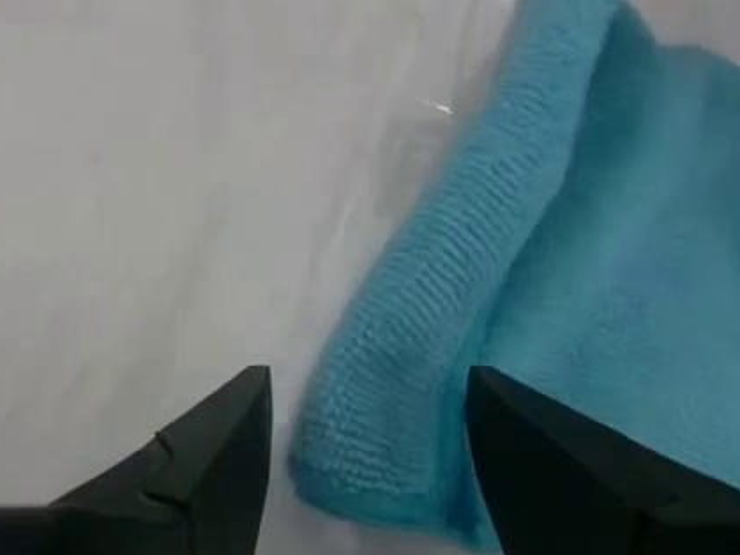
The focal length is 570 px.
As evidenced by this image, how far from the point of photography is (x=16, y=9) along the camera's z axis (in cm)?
15.4

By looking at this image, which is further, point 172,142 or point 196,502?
point 172,142

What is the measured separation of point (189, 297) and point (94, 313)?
2.2 centimetres

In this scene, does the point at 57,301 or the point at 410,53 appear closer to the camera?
the point at 57,301

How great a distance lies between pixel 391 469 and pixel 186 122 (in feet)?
0.34

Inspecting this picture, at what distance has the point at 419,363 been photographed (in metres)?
0.12

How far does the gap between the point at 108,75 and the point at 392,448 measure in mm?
124

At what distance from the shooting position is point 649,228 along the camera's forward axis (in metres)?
0.15

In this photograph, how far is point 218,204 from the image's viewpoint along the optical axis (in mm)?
144

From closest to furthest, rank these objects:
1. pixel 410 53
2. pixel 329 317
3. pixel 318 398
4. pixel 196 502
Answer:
pixel 196 502
pixel 318 398
pixel 329 317
pixel 410 53

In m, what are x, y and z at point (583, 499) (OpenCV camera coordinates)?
(0.025, 0.026, 0.070)

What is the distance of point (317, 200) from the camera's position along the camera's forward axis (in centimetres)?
15.0

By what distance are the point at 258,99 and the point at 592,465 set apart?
128 mm

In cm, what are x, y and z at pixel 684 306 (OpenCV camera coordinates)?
(7.7, 0.7, 14.8)

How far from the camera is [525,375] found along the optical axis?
12.9 centimetres

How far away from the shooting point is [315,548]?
0.12 meters

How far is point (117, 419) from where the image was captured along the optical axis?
0.12 metres

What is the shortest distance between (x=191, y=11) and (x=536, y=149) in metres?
0.11

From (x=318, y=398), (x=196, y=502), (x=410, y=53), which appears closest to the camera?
(x=196, y=502)

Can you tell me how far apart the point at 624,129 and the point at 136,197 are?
0.424 feet

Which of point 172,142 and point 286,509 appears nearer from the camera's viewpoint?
point 286,509

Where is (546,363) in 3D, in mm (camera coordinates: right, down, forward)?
(39, 19, 131)

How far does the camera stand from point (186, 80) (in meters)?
0.16
